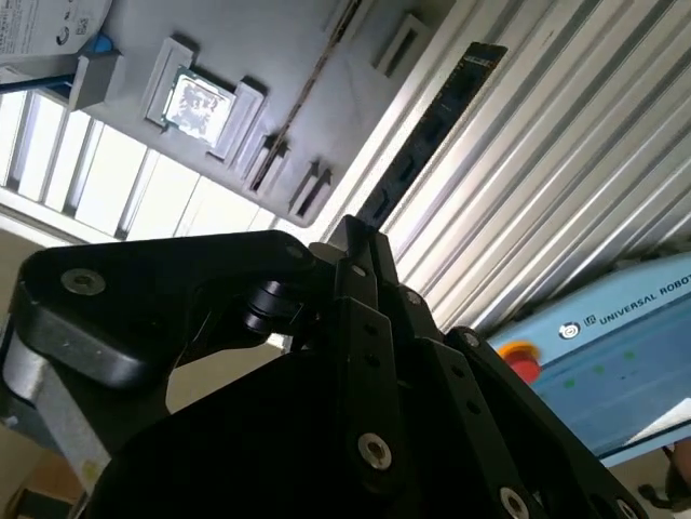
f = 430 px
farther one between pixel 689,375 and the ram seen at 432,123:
Pixel 689,375.
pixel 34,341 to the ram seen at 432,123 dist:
5.1 in.
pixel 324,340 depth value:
3.6 in.
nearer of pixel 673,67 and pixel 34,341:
Pixel 34,341.
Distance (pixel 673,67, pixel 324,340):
12.9 in.
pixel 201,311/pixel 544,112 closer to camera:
Pixel 201,311.
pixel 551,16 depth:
10.4 in.
